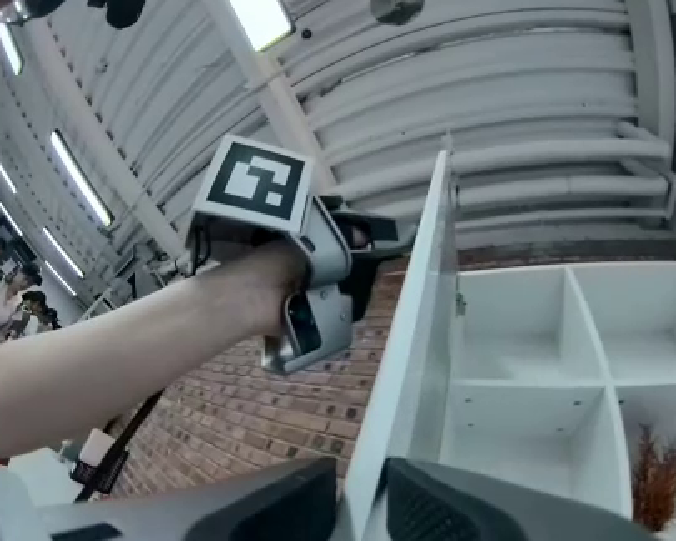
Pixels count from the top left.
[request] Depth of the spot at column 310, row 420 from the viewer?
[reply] 76.7 cm.
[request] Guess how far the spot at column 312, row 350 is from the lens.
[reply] 16.5 cm.
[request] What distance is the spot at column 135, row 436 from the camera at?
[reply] 113.3 cm.
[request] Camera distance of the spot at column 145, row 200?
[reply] 240.0 cm.
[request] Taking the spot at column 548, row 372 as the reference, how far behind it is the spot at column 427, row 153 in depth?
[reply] 87.0 cm.
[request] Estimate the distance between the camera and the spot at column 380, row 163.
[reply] 150.1 cm.
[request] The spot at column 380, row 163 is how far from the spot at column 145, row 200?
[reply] 243.8 cm.
